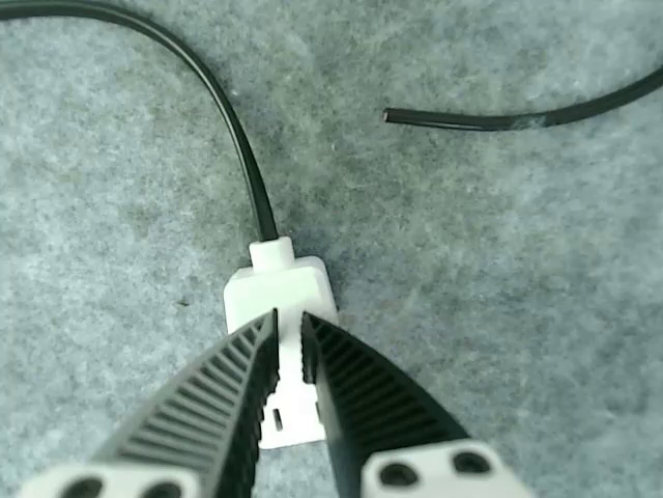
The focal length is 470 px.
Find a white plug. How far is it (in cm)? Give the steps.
Pixel: (293, 285)
Endpoints: (265, 242), (308, 441)
Size in pixels = √((308 - 265)² + (441 - 242)²) = 204 px
Real size ≈ 5.3 cm
Depth = focal length × real size / size in pixels = 470 × 5.3 / 204 = 12.2 cm
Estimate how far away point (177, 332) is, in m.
0.132
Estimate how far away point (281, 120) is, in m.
0.117
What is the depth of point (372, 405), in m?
0.086
